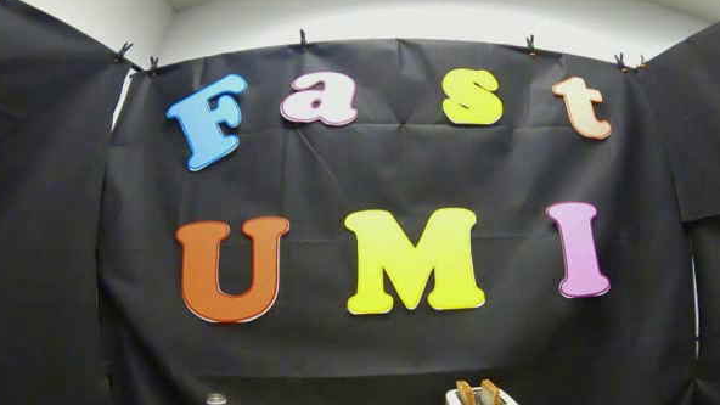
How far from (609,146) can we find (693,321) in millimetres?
712

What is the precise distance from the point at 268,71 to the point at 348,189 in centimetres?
58.3

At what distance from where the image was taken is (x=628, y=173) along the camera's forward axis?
105.7cm

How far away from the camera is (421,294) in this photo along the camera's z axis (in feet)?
3.12

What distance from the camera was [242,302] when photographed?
3.070 ft

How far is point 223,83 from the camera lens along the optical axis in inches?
47.90

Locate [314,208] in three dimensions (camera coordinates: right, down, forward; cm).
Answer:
(-12.3, 1.6, 104.7)

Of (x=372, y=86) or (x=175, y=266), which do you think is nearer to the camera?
(x=175, y=266)

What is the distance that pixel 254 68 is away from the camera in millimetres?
1247

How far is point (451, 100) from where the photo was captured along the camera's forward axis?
1.17 meters

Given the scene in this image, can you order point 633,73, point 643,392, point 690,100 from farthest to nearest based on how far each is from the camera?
point 633,73
point 690,100
point 643,392

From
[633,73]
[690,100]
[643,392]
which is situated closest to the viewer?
[643,392]

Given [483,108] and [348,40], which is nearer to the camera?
[483,108]

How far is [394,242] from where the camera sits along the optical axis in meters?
1.01

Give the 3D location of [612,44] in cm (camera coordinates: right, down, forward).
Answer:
(107.6, -91.1, 136.1)

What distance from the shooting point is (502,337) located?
88.3cm

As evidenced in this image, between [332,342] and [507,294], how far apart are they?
478 mm

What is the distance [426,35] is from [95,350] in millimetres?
1548

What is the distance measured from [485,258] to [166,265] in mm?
876

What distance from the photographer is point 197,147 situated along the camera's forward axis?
1.12 metres

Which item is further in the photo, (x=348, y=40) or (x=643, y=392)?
(x=348, y=40)

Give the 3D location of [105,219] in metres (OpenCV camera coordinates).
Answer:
(-0.772, 0.006, 1.001)

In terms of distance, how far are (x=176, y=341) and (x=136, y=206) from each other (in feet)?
1.53
